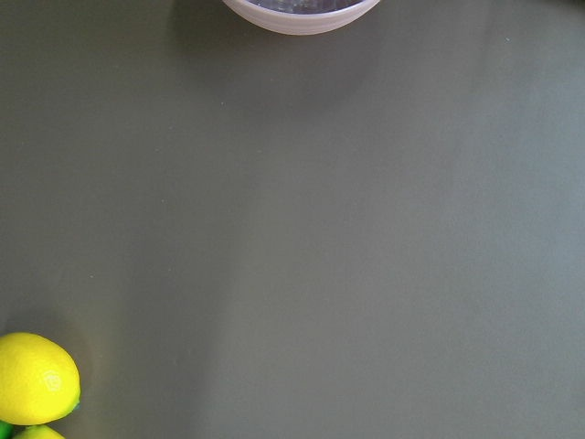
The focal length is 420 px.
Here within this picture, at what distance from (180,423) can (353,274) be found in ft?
0.682

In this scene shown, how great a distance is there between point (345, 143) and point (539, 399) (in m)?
0.303

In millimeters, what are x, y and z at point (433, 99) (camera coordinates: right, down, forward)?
(134, -114, 406)

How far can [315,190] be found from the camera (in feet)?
1.305

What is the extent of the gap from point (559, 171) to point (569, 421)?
0.237 metres

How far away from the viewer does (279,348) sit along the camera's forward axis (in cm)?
39.0

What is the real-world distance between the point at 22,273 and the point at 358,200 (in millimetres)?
317

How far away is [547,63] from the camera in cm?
41.1

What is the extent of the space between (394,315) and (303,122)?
201 millimetres

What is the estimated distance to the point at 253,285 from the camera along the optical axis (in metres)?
0.392

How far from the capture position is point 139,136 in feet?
1.292

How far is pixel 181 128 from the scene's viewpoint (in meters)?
0.395

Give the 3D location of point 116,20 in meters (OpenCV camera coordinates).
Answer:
(-0.167, -0.186, 0.398)

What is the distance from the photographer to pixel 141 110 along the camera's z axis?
395 millimetres

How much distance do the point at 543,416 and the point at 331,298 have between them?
22.9 centimetres

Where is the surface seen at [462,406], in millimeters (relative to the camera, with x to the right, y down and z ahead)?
(157, 176, 393)

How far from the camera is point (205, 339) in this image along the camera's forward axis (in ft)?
1.273

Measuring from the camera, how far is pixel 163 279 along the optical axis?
0.389m
